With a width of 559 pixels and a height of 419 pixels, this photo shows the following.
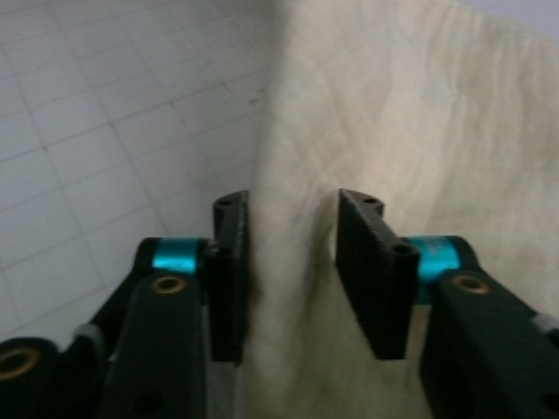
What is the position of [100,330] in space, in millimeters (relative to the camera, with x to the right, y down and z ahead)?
(-31, 21, 64)

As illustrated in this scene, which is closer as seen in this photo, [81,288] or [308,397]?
[308,397]

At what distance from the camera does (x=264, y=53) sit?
0.559ft

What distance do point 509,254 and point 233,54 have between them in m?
0.13

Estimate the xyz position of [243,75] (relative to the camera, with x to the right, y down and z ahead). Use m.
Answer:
(-0.015, -0.057, 0.161)

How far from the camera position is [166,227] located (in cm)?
12.2

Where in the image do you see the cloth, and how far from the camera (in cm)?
(427, 112), 15.7 cm

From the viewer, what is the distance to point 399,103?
0.15m

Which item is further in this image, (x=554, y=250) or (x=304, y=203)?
(x=554, y=250)

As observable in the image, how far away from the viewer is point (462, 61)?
177 millimetres

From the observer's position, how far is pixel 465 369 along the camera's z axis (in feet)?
0.19

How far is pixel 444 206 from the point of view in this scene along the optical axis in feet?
0.42

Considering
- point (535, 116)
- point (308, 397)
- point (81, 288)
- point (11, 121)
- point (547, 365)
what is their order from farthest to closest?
point (535, 116) → point (11, 121) → point (81, 288) → point (308, 397) → point (547, 365)

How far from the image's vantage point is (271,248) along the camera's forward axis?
96 mm

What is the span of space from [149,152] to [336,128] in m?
0.07

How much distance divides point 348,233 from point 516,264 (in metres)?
0.08

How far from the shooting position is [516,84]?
0.17 meters

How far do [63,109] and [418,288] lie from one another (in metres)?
0.14
